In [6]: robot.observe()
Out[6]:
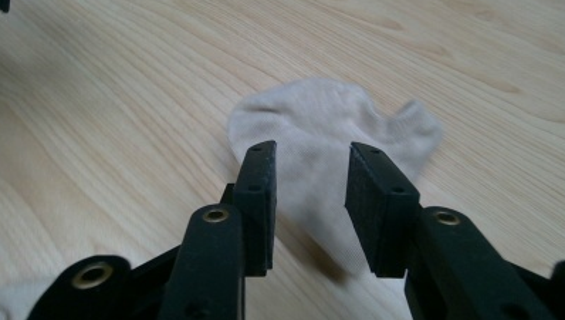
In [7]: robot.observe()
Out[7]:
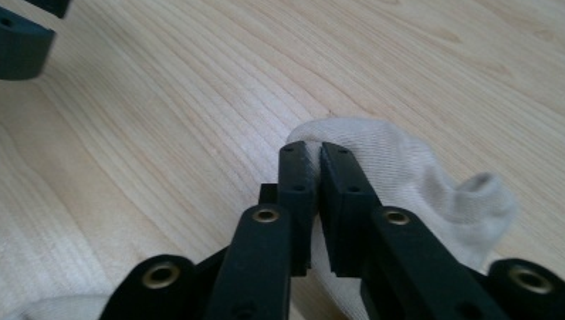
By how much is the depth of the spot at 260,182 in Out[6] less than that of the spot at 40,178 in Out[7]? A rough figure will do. 56 mm
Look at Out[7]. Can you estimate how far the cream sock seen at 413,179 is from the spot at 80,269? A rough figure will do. 128 mm
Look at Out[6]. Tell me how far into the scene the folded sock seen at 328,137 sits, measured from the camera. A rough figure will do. 141 mm
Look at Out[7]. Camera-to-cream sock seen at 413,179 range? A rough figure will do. 110 mm
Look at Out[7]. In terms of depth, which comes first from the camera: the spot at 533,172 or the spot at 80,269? the spot at 80,269
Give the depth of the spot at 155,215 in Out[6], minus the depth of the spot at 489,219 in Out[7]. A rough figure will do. 43 mm
